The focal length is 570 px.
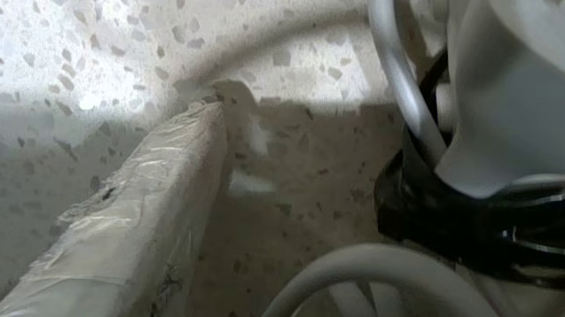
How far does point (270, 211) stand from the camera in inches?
6.34

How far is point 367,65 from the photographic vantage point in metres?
0.138

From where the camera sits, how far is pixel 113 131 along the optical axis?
15.7cm

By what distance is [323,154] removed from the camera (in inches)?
5.97

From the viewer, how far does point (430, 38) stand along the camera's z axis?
0.416 ft

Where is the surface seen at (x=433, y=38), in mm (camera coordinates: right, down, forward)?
(34, -28, 127)

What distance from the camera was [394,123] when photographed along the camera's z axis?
0.146 m

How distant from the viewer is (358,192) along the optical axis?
0.153 meters

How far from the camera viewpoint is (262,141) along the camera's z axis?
15.4 cm

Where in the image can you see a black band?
(527, 223)
